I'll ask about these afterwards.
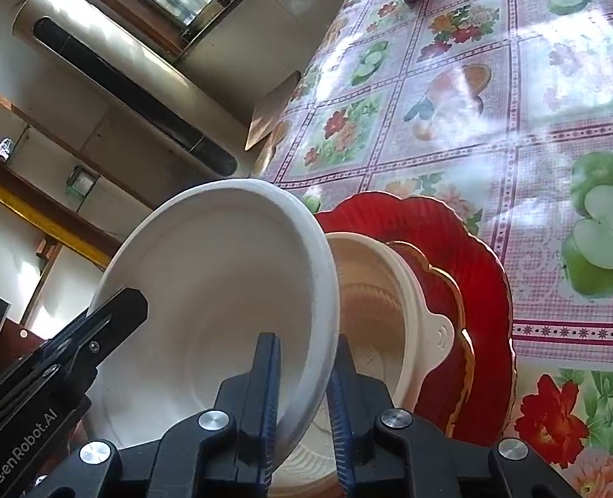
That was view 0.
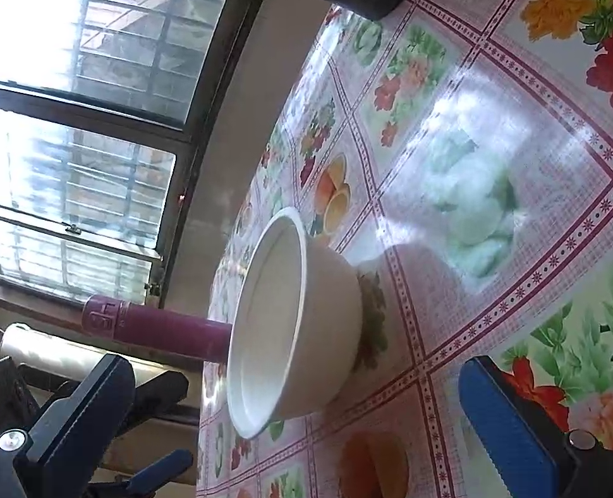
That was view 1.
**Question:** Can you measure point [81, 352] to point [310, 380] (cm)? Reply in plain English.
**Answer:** approx 211.3 cm

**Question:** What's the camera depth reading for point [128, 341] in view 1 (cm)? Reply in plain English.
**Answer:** Somewhere near 50.1 cm.

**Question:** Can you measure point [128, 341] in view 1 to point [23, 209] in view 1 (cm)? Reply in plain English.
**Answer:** Somewhere around 162.3 cm.

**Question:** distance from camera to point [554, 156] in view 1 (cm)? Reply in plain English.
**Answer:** About 12.5 cm from the camera.

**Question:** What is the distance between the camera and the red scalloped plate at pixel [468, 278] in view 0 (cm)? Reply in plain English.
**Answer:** That's 15.3 cm.

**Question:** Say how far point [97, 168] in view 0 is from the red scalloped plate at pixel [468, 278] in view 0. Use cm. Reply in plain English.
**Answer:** Close to 204.5 cm.

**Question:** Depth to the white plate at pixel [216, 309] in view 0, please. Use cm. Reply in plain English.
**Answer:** 17.5 cm from the camera.

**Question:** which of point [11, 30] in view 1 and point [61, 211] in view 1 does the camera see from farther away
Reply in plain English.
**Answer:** Point [61, 211] in view 1.

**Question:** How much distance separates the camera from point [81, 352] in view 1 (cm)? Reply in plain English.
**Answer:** It's 183.0 cm away.

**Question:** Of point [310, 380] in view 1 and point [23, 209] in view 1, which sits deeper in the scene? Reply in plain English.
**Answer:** Point [23, 209] in view 1, it's more distant.

